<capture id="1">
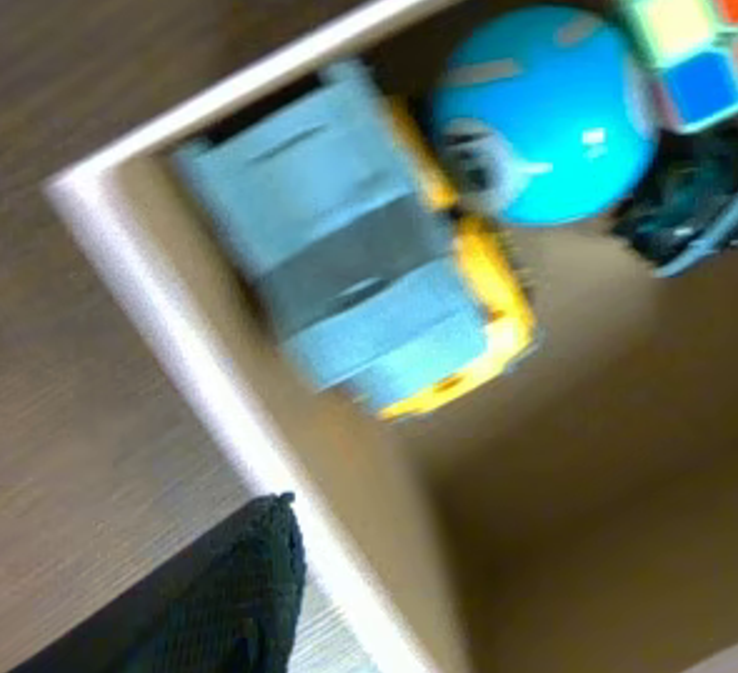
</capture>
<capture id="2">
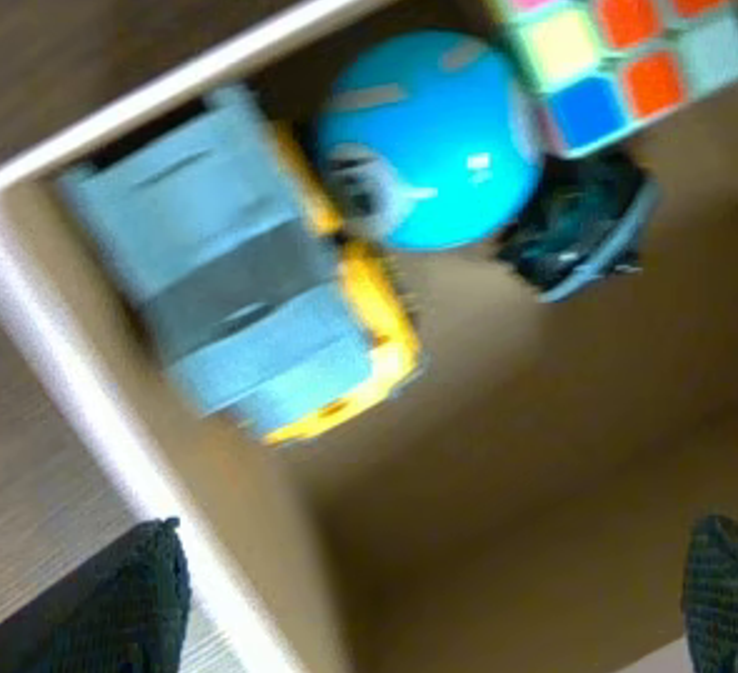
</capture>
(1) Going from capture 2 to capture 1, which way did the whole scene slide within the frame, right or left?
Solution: Right
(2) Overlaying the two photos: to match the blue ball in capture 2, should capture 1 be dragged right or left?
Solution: Left
